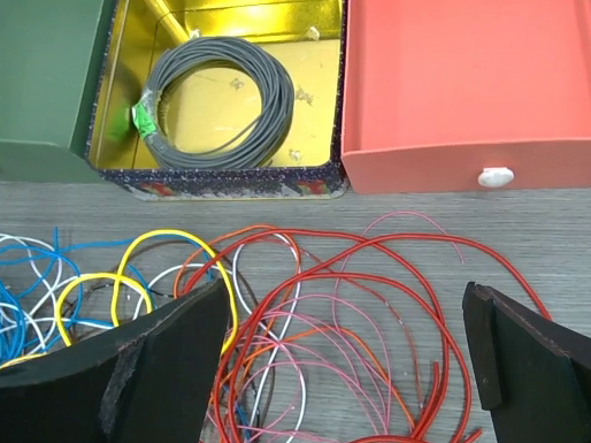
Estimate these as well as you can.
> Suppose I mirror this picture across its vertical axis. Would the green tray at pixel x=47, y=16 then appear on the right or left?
right
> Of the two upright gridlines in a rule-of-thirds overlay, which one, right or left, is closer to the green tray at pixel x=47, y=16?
left
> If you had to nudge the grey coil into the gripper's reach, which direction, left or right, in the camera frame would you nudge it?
right
